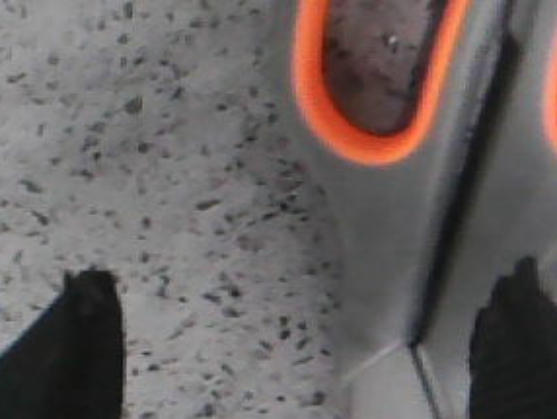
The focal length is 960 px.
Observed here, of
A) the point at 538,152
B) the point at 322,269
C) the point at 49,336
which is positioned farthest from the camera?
the point at 322,269

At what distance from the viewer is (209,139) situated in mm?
169

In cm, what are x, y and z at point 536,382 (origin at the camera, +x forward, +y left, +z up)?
(9.5, -2.5, -1.6)

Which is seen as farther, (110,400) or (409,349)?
(409,349)

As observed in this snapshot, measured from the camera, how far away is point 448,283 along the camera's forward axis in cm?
15.6

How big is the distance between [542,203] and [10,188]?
0.10 m

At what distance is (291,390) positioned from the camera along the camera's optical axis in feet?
0.58

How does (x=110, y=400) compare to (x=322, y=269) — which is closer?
(x=110, y=400)

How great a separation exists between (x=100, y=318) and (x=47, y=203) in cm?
8.2

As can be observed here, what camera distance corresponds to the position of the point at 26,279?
18.6 cm

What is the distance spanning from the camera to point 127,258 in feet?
0.59

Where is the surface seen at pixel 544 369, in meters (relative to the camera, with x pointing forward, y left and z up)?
(0.094, -0.025, -0.015)

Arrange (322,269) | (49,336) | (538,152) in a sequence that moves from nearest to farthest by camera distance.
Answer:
(49,336) → (538,152) → (322,269)

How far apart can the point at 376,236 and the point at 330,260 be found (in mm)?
15

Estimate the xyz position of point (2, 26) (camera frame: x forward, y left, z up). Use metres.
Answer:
(0.174, 0.050, 0.033)

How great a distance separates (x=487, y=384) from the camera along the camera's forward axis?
11.2cm

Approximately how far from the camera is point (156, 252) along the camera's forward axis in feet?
0.58

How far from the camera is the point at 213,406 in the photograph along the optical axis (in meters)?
0.18

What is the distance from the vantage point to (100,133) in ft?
0.57

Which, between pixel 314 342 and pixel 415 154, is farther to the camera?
pixel 314 342

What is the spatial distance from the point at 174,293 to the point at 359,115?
0.05m

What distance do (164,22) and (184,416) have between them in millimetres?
72

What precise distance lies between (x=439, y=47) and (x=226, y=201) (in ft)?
0.16
